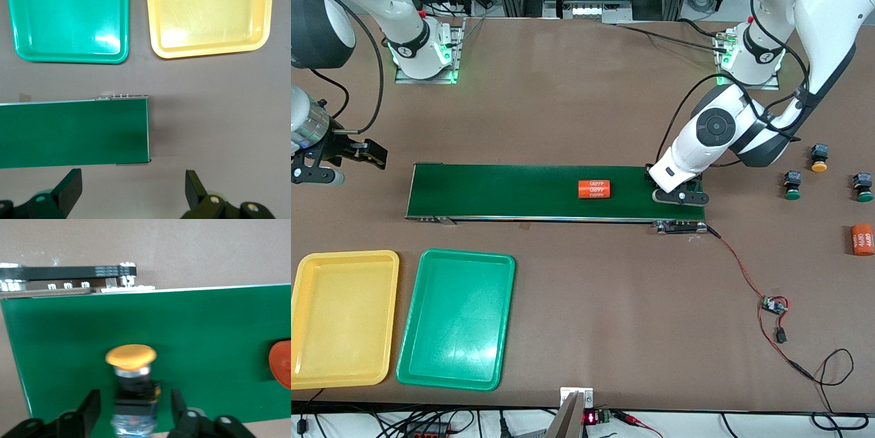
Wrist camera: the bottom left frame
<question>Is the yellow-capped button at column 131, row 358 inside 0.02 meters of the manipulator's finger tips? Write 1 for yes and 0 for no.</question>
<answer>0</answer>
